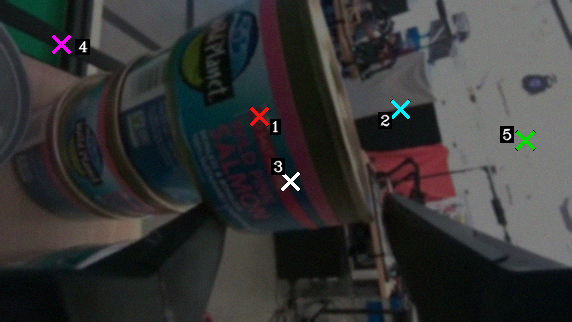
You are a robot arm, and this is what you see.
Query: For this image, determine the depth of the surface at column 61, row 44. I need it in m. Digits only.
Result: 0.15
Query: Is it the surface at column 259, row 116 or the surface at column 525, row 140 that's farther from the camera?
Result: surface at column 525, row 140
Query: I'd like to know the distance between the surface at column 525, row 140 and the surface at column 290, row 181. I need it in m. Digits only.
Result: 4.49
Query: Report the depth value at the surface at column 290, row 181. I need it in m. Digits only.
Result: 0.09
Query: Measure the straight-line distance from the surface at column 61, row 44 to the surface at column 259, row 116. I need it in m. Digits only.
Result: 0.14
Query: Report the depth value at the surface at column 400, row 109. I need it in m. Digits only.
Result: 4.70
